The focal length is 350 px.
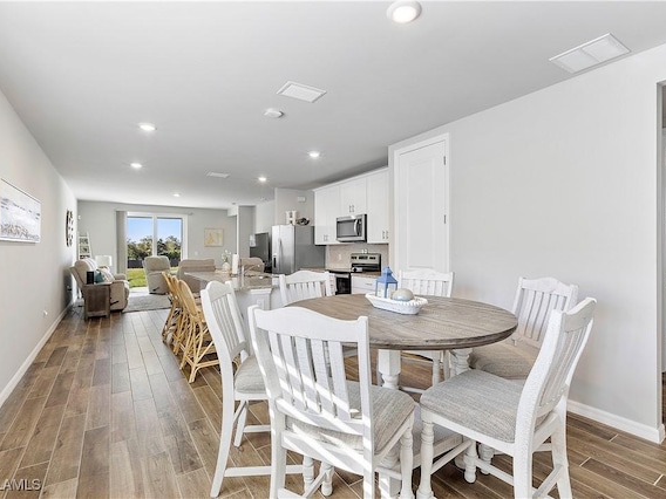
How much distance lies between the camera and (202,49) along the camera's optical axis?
6.87ft

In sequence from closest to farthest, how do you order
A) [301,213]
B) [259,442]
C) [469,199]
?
[259,442] < [469,199] < [301,213]

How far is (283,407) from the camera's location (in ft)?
4.43

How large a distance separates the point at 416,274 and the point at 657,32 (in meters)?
2.07

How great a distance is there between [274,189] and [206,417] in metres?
5.16

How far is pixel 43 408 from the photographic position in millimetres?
2552

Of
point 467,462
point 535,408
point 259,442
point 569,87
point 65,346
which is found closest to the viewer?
point 535,408

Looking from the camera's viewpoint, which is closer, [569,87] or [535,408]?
[535,408]

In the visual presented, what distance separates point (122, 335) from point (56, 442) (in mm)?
2792

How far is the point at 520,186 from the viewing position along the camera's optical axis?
2829 mm

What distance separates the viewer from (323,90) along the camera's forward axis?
8.75 ft

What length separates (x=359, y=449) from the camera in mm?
1234

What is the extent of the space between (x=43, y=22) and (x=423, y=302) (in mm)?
2500

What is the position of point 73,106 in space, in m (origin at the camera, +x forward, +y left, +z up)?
(2.95, 2.17, 1.20)

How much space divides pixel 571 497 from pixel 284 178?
542cm

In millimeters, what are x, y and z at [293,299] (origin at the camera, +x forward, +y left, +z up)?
(2725, 304, -386)

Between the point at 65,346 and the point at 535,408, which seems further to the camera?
the point at 65,346

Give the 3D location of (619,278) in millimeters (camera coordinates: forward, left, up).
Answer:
(2291, -1883, -188)

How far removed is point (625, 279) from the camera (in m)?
2.27

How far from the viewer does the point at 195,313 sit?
11.2ft

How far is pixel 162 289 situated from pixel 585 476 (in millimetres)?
8586

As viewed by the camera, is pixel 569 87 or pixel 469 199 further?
pixel 469 199

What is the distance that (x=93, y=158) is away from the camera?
15.6 ft
